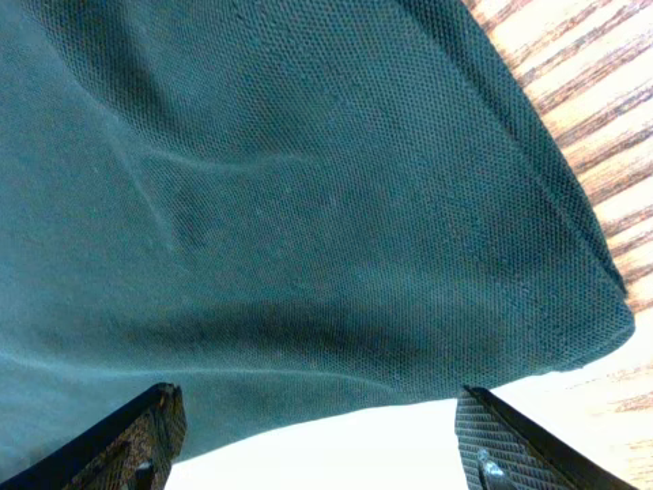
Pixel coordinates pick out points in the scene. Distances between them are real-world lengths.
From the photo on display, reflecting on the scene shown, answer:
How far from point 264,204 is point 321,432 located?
0.096 meters

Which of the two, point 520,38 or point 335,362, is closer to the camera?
point 520,38

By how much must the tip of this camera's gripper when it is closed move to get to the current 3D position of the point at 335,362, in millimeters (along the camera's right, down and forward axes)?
(4, 2, 44)

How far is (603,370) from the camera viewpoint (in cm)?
11.9

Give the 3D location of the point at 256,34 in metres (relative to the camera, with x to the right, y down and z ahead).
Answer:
(-0.016, -0.047, 0.098)

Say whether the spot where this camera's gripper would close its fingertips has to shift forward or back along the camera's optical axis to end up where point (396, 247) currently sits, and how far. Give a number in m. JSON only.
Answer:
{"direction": "forward", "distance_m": 0.022}

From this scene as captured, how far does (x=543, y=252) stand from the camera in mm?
105

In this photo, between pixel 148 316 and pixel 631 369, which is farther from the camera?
pixel 148 316

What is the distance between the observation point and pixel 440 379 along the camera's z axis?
131 millimetres

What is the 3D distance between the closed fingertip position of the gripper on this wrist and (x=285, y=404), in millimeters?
74

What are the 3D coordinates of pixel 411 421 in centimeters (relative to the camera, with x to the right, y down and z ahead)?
(2.9, 6.0, 15.0)

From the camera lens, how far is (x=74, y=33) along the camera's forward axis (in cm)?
10.9

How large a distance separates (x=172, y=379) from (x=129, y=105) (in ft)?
0.358

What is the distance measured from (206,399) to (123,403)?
0.052m

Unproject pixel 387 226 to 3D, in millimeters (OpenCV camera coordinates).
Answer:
(16, -5, 114)

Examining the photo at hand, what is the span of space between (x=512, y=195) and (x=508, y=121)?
17mm

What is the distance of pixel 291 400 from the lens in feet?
0.527

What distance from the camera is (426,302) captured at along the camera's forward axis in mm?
122

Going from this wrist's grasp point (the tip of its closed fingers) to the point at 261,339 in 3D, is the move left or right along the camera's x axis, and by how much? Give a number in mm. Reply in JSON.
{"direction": "left", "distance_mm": 20}

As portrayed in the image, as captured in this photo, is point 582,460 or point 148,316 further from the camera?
point 148,316

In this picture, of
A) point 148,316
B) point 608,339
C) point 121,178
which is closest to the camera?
point 608,339

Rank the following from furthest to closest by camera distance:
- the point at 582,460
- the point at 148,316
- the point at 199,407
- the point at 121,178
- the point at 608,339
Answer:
1. the point at 199,407
2. the point at 148,316
3. the point at 121,178
4. the point at 608,339
5. the point at 582,460

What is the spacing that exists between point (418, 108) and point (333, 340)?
0.075 metres

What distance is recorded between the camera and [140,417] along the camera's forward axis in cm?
7.5

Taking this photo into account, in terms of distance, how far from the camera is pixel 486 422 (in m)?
0.081

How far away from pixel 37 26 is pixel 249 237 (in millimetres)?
77

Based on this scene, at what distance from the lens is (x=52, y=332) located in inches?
7.28
